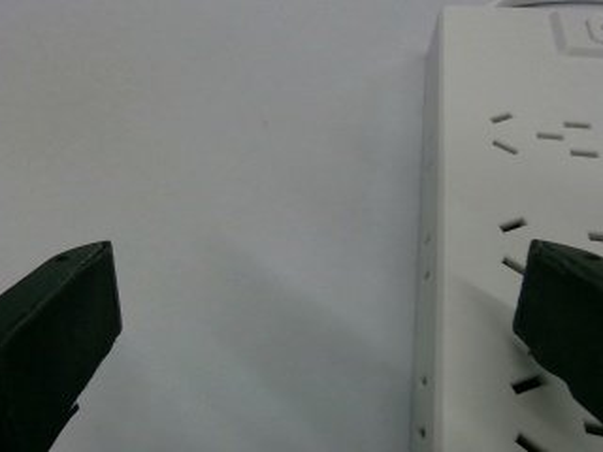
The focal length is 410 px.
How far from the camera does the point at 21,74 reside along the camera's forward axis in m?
0.210

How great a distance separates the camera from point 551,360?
0.084 m

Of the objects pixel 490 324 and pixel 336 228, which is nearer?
pixel 490 324

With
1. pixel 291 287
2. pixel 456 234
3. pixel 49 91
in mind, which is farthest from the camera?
pixel 49 91

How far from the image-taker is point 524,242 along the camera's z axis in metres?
0.117

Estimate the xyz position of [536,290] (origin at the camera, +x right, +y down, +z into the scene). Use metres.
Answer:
(0.045, 0.013, 0.082)

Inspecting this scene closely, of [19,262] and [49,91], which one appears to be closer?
[19,262]

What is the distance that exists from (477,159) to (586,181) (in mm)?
31

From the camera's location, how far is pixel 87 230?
15.4 cm

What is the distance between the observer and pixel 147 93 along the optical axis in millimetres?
197

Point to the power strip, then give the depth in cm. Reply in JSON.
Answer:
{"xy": [539, 189], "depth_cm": 12.7}

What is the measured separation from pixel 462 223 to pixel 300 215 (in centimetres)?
5.8

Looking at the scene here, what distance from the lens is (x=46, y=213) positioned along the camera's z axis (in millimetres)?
159

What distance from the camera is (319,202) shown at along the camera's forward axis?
0.158m

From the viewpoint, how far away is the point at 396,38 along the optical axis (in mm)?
211

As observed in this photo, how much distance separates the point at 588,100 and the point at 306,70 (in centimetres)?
11.6

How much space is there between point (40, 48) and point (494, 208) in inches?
9.71

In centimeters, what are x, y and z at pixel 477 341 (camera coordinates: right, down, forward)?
(4.3, 2.8, 10.3)
